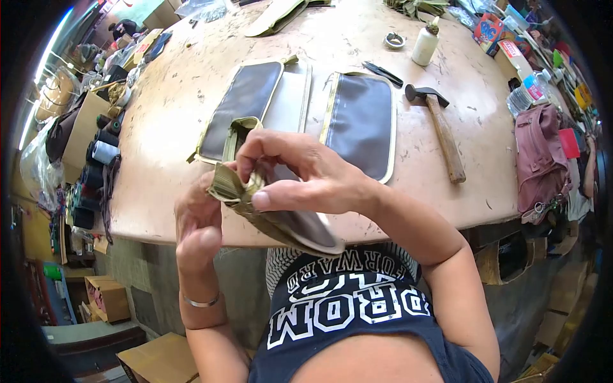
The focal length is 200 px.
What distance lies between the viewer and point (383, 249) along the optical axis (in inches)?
14.04

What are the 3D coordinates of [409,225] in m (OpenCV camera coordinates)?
(0.104, 0.034, 0.186)

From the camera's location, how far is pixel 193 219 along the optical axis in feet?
0.44

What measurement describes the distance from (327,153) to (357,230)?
18.4 cm

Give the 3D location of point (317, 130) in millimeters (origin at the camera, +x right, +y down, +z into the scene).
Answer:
(12, -111, 331)

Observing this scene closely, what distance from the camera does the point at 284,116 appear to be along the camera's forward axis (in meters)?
0.33

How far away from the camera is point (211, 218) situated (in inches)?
6.74

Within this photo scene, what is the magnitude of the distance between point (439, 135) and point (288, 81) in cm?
29.7

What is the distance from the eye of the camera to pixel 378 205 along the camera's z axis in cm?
16.8

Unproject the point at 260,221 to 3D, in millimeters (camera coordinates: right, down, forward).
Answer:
(-36, 20, 137)

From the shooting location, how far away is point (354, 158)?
29.9 cm

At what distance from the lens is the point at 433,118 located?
0.30 meters

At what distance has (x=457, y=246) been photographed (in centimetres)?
19.7

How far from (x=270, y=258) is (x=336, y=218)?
0.807 feet

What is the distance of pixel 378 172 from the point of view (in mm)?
298
